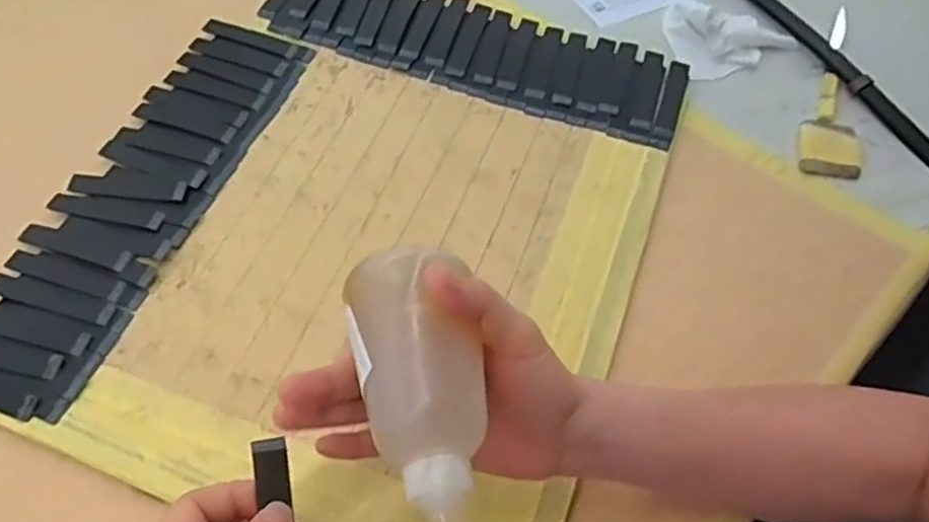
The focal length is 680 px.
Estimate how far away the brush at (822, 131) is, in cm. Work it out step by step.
Edge pixels: (840, 7), (852, 180)
True size across the line of sight ≈ 15.1 cm
Apparent size = √((852 - 840)² + (180 - 7)²) = 173 px
Distance = focal length · true size / apparent size = 680 · 15.1 / 173 = 59.4 cm
